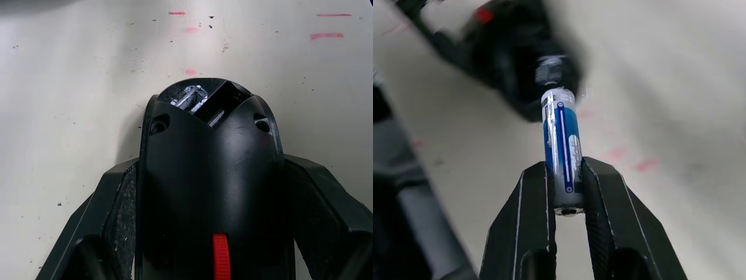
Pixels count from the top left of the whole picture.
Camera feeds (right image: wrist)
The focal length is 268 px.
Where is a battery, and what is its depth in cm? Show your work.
Location: (561, 142)
Edges: (545, 152), (580, 149)
Apparent span = sqrt((580 - 545)**2 + (152 - 149)**2) = 35 px
Real span ~ 1.3 cm
Distance from the camera = focal length * real span / apparent span = 268 * 1.3 / 35 = 10.0 cm
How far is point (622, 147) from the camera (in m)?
0.183
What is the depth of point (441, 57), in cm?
19.3
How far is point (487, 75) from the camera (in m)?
0.197
